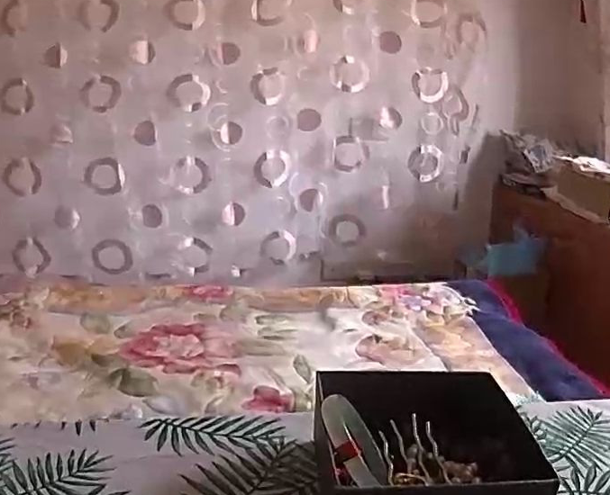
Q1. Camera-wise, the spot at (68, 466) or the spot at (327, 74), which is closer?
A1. the spot at (68, 466)

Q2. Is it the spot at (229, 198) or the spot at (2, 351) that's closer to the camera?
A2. the spot at (2, 351)

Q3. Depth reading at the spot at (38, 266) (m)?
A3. 2.0 metres

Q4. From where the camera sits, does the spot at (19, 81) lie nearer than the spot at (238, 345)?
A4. no

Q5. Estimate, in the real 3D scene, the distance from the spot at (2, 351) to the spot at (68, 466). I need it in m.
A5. 0.8 metres

